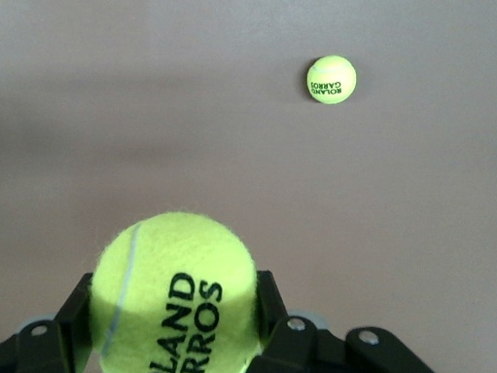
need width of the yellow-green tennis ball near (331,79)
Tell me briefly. To fit around the yellow-green tennis ball near (331,79), the fingers should spread 0.066 m.
